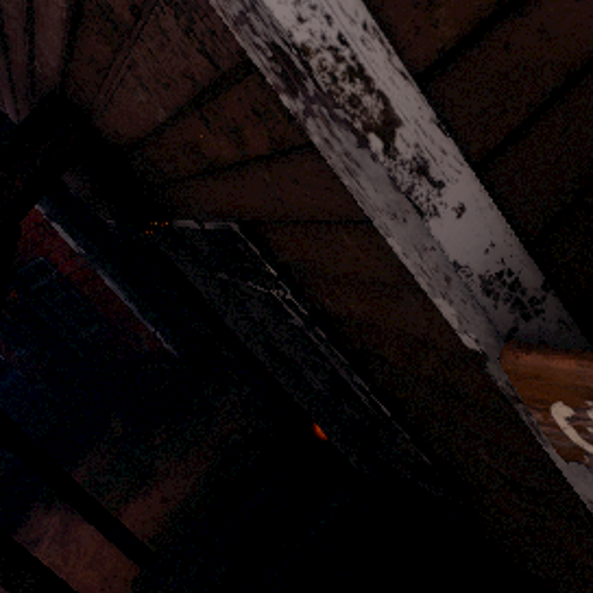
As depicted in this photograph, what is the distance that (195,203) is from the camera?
10.3ft

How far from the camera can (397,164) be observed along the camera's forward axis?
1.29 meters

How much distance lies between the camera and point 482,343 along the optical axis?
4.90 feet

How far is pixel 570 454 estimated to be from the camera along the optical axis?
117 centimetres

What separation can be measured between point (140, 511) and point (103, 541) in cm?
56

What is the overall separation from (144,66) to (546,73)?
1214 millimetres

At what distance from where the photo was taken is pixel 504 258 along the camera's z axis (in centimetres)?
139

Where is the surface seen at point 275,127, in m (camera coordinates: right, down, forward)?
(-0.04, -0.39, 1.61)

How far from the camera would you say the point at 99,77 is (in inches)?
113

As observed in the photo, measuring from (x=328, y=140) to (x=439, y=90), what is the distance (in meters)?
0.24

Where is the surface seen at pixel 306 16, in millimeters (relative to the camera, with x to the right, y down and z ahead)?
(25, -495, 1208)

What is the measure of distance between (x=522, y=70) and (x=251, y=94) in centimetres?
61

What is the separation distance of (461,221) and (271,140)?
563mm

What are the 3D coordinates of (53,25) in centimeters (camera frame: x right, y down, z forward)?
(-89, -104, 276)

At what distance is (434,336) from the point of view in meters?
1.78

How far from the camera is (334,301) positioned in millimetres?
2396

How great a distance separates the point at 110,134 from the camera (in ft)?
11.6

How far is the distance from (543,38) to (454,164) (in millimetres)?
373
